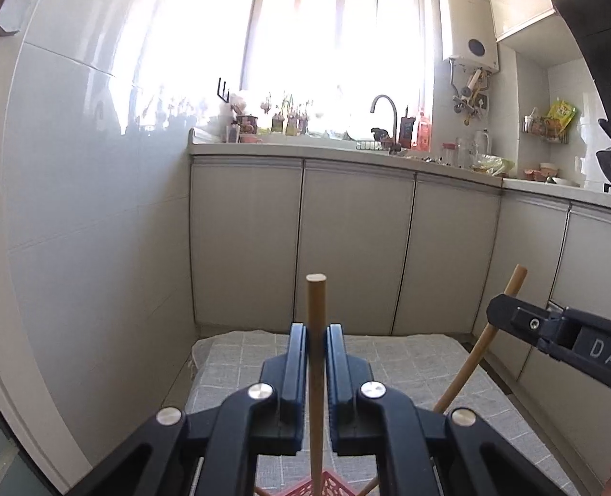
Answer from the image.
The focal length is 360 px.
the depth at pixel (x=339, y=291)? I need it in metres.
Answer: around 1.10 metres
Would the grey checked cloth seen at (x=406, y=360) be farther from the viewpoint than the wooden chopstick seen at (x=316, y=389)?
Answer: yes
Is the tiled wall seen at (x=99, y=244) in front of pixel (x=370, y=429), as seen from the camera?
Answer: no
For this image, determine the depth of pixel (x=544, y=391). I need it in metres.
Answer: around 0.71 metres
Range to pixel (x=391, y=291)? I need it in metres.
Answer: around 1.13 metres
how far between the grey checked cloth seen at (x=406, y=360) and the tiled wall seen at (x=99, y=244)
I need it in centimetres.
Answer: around 67 centimetres
